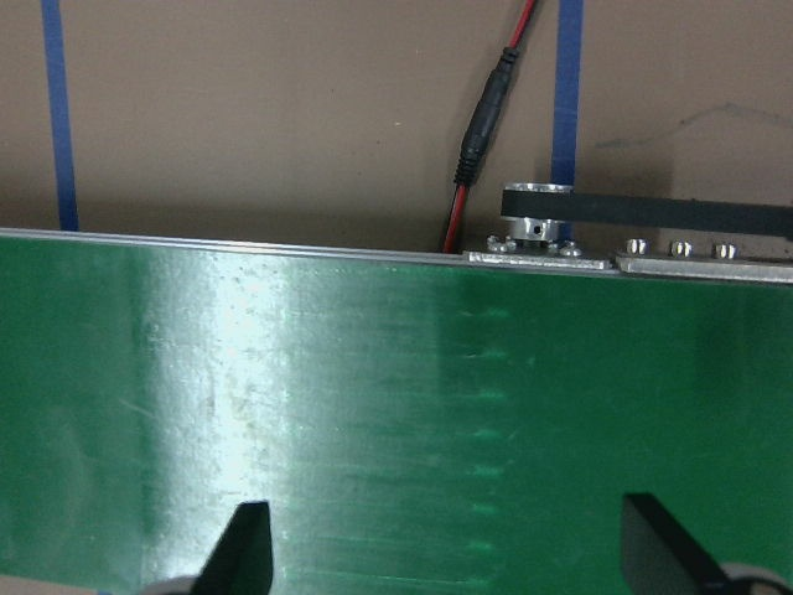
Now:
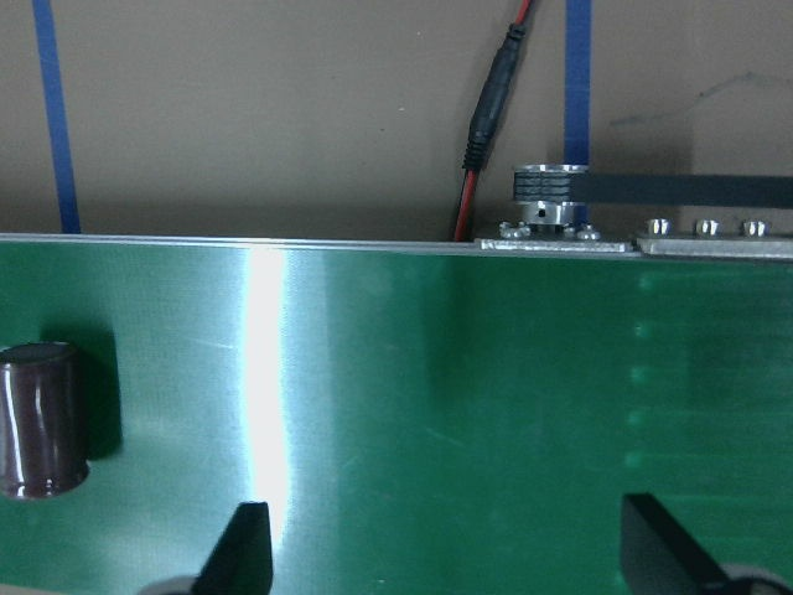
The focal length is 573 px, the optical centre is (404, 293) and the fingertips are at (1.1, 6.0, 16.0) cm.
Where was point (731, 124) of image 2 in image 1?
[710, 151]
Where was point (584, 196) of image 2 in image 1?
[567, 215]
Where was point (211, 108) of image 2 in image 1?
[212, 114]
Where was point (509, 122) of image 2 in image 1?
[500, 140]
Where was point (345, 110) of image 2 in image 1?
[343, 122]
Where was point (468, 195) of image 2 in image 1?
[459, 209]
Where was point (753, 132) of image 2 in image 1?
[730, 159]
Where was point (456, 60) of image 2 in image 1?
[452, 79]
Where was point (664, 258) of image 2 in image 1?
[640, 276]
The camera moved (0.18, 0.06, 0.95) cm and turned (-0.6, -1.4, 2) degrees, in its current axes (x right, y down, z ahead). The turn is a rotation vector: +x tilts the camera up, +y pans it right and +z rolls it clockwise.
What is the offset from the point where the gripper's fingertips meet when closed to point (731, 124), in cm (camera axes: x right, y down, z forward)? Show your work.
In image 1: (710, 151)
Lens distortion: small
With the camera's turn undone = (710, 151) rotated by (0.6, 1.4, -2) degrees = (724, 132)
Parallax in y = 132 − 124 = 8 px, too small to triangulate
Depth ≈ 22.9 cm
Right of the camera = (x − centre x) × depth / focal length = (731 − 404) × 22.9 / 573 = 13.1 cm
Down from the camera = (y − centre y) × depth / focal length = (124 − 293) × 22.9 / 573 = -6.8 cm
Offset = (right, down, depth) − fingertips = (13.1, -6.8, 22.9) − (1.1, 6.0, 16.0) = (12.0, -12.8, 6.9) cm
Between the fingers? no
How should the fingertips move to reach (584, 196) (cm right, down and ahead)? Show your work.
In image 1: (567, 215)
Lens distortion: small
With the camera's turn undone = (567, 215) rotated by (0.6, 1.4, -2) degrees = (580, 202)
Parallax in y = 202 − 196 = 6 px, too small to triangulate
Depth ≈ 19.7 cm
Right of the camera = (x − centre x) × depth / focal length = (584 − 404) × 19.7 / 573 = 6.2 cm
Down from the camera = (y − centre y) × depth / focal length = (196 − 293) × 19.7 / 573 = -3.3 cm
Offset = (right, down, depth) − fingertips = (6.2, -3.3, 19.7) − (1.1, 6.0, 16.0) = (5.1, -9.3, 3.7) cm
Between the fingers? no
